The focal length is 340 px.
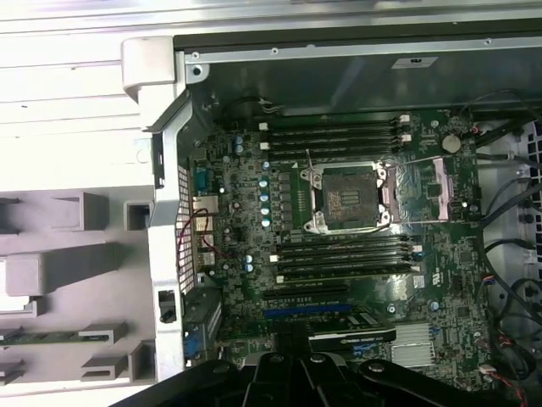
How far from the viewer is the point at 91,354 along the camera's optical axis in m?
0.359

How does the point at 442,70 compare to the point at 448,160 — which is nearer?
the point at 442,70

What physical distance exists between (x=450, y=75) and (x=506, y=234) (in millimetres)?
207

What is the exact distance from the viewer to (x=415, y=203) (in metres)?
0.361

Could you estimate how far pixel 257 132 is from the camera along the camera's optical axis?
1.178ft

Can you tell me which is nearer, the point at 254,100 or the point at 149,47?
the point at 149,47

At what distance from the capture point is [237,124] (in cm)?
36.0

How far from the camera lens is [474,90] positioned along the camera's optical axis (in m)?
0.316

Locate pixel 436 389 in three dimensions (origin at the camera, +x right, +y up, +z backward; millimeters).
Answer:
(48, -52, -96)

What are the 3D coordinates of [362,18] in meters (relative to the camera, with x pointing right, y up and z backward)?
(0.106, 0.221, -0.387)

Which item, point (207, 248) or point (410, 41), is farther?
point (207, 248)

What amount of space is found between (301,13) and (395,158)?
201 mm

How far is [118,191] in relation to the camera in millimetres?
368

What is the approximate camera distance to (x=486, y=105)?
1.198 ft

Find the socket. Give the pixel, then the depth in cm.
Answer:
(349, 197), 35.8 cm

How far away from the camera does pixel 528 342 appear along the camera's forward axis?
36.0cm

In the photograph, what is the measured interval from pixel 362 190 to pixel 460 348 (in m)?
0.201

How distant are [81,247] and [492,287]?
1.395 feet
